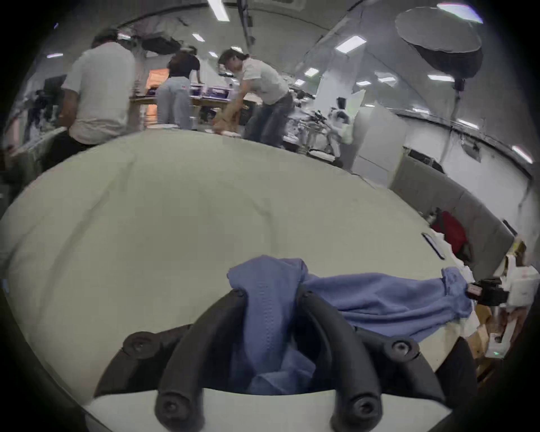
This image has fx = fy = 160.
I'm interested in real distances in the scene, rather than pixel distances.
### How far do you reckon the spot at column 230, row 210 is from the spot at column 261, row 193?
Straight-line distance, the spot at column 230, row 210 to the spot at column 261, row 193: 10.3 centimeters.

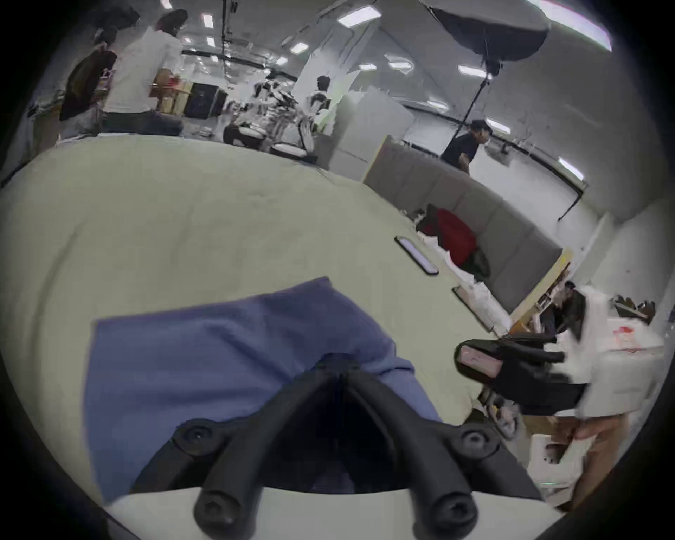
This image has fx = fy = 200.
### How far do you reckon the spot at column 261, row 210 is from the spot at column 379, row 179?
Straight-line distance, the spot at column 261, row 210 to the spot at column 379, row 179: 94.5 centimeters.

